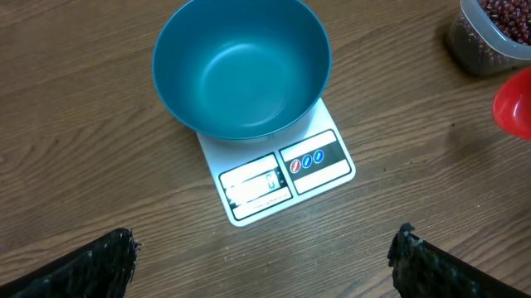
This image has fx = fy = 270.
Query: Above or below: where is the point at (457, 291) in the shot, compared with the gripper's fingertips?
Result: Below.
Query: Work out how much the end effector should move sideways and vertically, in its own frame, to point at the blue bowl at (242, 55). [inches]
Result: 1.1 inches left; 1.3 inches up.
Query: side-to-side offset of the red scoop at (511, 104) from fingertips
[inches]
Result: 8.5 inches right.
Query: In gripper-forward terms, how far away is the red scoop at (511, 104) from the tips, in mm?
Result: 159 millimetres.
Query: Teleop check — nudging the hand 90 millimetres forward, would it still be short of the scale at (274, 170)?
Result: Yes.
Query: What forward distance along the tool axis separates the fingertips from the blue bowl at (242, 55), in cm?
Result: 26.3 centimetres.
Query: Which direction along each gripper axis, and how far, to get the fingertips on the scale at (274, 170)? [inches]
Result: 0.4 inches right; 3.2 inches down; 7.4 inches forward.
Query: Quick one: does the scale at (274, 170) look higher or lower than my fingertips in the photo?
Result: Higher.
